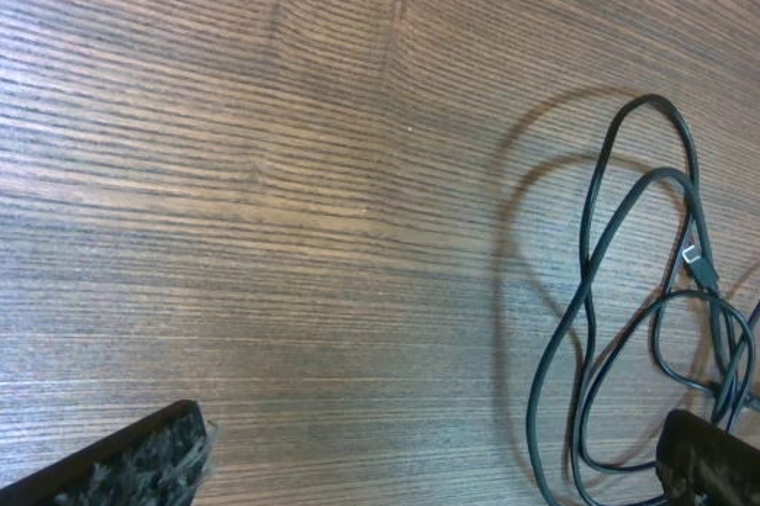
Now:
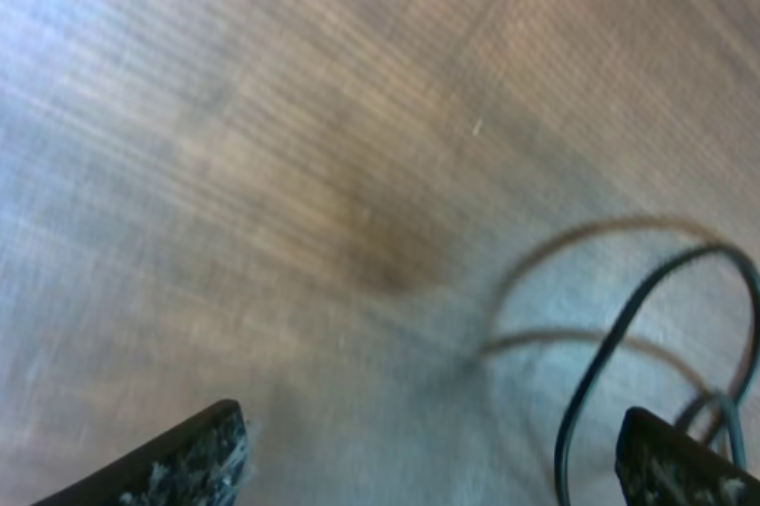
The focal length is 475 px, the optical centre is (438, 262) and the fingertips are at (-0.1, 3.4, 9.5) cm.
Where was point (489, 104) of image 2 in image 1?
[411, 108]
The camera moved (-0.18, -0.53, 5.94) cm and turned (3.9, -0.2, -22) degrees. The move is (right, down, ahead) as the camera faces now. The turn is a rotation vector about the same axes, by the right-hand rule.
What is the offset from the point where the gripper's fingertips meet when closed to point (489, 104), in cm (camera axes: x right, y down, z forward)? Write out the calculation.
Same point in image 1: (411, 108)
Lens distortion: small
With the camera's turn undone = (411, 108) rotated by (-3.9, 0.2, 22) degrees = (466, 144)
Parallax in y = 144 - 104 = 40 px
Pixels from centre = 144 - 262 = -118 px
Depth = (focal length * move down - pixels from centre * move ahead) / parallax = (475 * (-0.53) - (-118) * 5.94) / 40 = (-251.75 - (-700.92)) / 40 = 449.17 / 40 = 11.2 cm
Right of the camera = (x - centre x) * depth / focal length = (489 - 438) * 11.2 / 475 = 1.2 cm
Down from the camera = (y - centre y) * depth / focal length = (104 - 262) * 11.2 / 475 = -3.7 cm
From the fingertips = (right, down, depth) - fingertips = (1.2, -3.7, 11.2) - (-0.1, 3.4, 9.5) = (1.3, -7.1, 1.7) cm
If I closed now, would that point be between the fingertips? no
